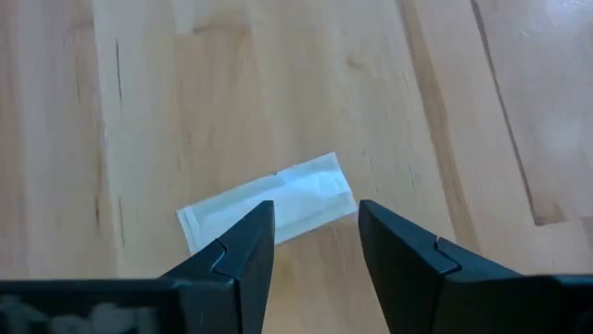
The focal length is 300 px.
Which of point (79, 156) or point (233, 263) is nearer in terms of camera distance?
point (233, 263)

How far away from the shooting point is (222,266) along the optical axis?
0.203 ft

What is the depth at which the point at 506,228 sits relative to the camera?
0.522ft

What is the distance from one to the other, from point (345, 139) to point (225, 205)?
7.3 centimetres

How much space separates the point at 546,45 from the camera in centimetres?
17.4

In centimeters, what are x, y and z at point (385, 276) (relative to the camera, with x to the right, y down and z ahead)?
(2.6, 3.1, 8.5)

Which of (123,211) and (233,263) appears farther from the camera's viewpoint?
(123,211)

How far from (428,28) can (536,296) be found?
17.2 centimetres

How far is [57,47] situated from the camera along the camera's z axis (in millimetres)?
172

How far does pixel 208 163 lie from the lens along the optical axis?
16.3 centimetres

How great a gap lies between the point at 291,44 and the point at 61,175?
0.476ft

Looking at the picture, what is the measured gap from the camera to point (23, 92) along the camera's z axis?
0.168 metres

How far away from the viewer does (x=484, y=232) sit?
159mm

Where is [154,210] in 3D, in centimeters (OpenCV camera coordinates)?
(-7.5, 2.4, 16.0)

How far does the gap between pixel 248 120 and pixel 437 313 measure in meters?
0.131

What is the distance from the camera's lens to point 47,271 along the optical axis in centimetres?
15.5

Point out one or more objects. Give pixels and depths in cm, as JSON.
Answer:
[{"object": "long pale strip packet", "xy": [301, 195], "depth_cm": 16.1}]

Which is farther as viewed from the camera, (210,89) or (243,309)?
(210,89)
